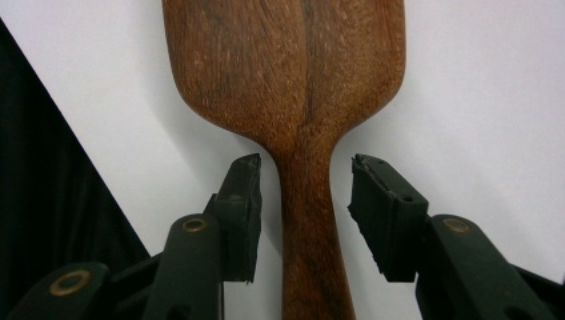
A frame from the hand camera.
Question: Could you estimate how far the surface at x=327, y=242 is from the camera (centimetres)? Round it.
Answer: Approx. 8cm

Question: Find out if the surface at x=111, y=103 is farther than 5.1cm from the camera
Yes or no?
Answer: Yes

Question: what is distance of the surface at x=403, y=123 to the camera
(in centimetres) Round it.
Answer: Approx. 13cm

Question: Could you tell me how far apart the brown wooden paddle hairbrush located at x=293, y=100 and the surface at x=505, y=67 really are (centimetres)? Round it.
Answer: Approx. 12cm

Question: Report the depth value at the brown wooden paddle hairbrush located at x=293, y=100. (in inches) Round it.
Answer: Approx. 4in

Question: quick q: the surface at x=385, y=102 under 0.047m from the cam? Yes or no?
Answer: No

